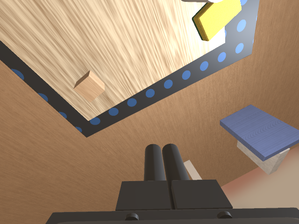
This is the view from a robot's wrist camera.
<question>The block at (89, 86) closer than 440mm to the lens? True or false?</question>
<answer>True</answer>
<question>Less than 500mm between the lens and the sponge at (215, 17)? True or false?</question>
<answer>True</answer>
<question>How far apart are the block at (89, 86) and the sponge at (215, 17) in real space, point to point? Answer in millimeters. A rough figure will do.</question>
<answer>298mm</answer>
<question>depth from camera for the point at (102, 162)
Answer in millimeters. A rough figure will do.</question>
<answer>1627mm</answer>
